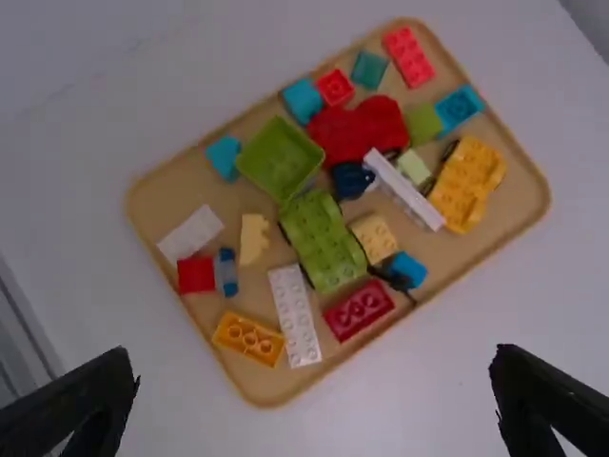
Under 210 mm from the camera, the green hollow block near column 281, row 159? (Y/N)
N

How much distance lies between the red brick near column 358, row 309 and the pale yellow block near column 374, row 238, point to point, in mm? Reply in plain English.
A string stretched from the red brick near column 358, row 309 to the pale yellow block near column 374, row 238 would measure 71 mm.

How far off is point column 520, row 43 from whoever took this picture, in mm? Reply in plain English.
In this image, the depth of point column 520, row 43 is roughly 417 mm.

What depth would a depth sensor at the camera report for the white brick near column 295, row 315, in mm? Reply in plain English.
As far as I can tell, the white brick near column 295, row 315 is 361 mm from the camera.

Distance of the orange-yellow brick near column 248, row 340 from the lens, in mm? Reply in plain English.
The distance from the camera to the orange-yellow brick near column 248, row 340 is 349 mm.

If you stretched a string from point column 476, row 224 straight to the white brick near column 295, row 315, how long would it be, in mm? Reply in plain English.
The distance of point column 476, row 224 from the white brick near column 295, row 315 is about 198 mm.

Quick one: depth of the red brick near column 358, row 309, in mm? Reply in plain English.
Measured from the camera, the red brick near column 358, row 309 is 356 mm away.

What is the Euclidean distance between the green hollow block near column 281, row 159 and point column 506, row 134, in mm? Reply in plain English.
Measured in 3D, the distance from the green hollow block near column 281, row 159 to point column 506, row 134 is 243 mm.

